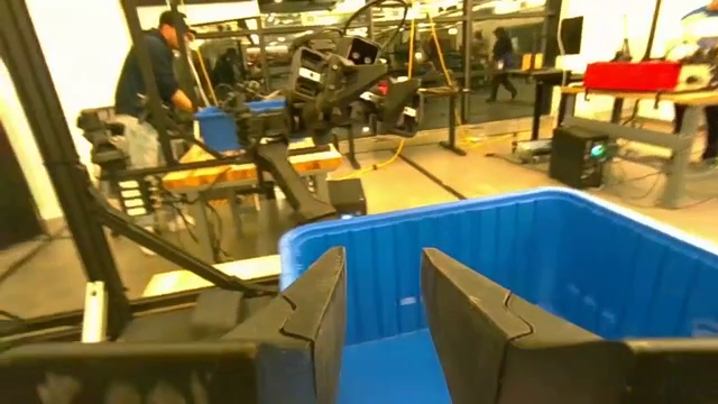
Depth-wise, the point at (22, 202) or the point at (657, 308): which comes first? The point at (657, 308).
Please compute the straight-line distance between the point at (717, 91) and the point at (22, 202). Roughly 5.32 metres.
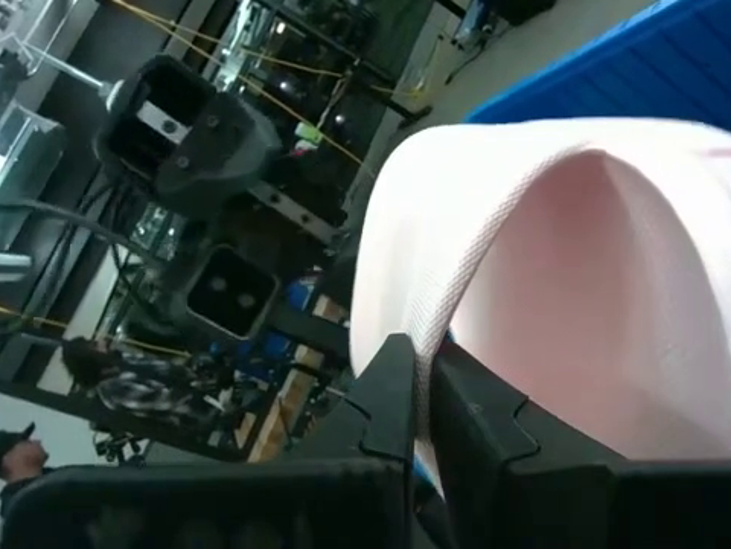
Depth-wise, the point at (547, 430) or the point at (134, 160): which comes first? The point at (547, 430).
Please compute the straight-line distance between the point at (384, 35) and the point at (460, 406). Roughly 5.54 metres.
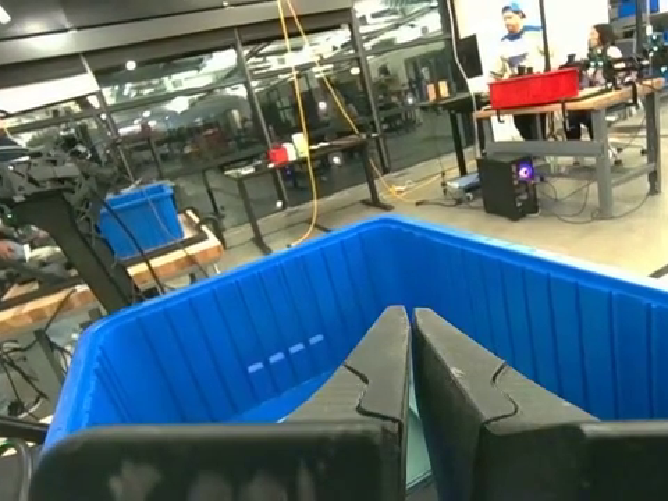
Depth-wise, the point at (433, 352) or the point at (529, 292): which comes first? The point at (433, 352).
Please compute the straight-line distance between the point at (529, 292) and the point at (125, 112). Roughly 4.89 metres.
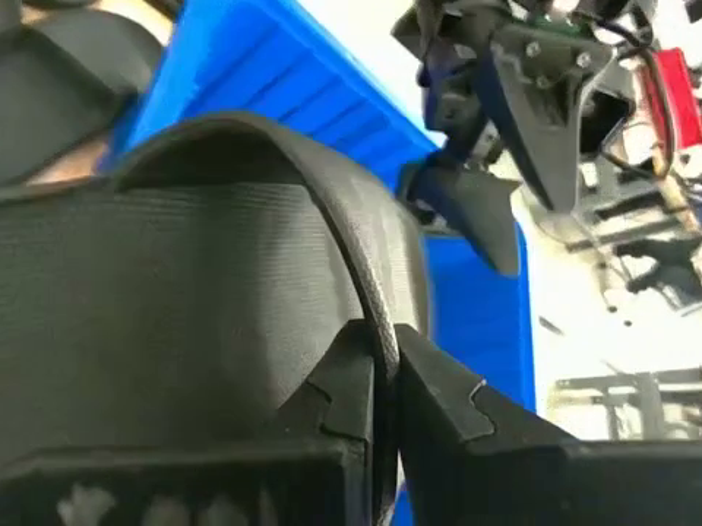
Depth-wise, the point at (467, 44) or the point at (654, 252): which comes first? The point at (467, 44).
Please compute the straight-line distance between the point at (563, 338) and the point at (654, 252). Roughly 1.20 metres.
